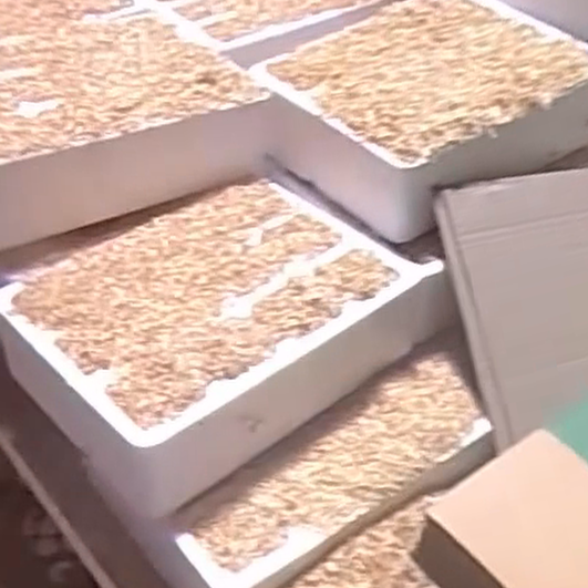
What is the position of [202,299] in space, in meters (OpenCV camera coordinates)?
(-0.063, 0.004, 0.602)

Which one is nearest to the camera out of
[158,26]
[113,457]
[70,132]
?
[113,457]

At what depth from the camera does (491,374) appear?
2.146 ft

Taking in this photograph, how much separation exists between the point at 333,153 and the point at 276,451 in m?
0.24

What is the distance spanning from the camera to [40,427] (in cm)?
66.8

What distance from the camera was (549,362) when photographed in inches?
26.08

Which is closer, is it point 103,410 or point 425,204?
point 103,410

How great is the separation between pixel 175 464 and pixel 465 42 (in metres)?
0.44

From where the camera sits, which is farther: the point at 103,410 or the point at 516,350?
the point at 516,350

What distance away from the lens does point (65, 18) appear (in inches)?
31.45

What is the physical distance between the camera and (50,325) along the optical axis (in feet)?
1.90

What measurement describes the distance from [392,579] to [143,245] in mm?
287

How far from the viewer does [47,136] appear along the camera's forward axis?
610mm

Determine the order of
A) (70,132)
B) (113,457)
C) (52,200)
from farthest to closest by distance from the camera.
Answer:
(52,200), (70,132), (113,457)

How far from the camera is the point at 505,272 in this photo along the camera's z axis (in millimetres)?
655

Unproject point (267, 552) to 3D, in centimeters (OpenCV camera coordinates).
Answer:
(-1.6, 15.6, 53.6)

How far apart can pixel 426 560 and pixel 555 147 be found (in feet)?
1.32

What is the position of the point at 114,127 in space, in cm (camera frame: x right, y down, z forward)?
(-13.0, -12.0, 63.4)

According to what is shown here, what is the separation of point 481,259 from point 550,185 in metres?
0.10

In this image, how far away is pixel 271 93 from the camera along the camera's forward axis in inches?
27.45

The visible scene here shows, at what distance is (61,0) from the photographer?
827 mm

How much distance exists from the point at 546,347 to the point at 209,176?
11.44 inches

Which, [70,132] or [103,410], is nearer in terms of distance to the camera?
[103,410]
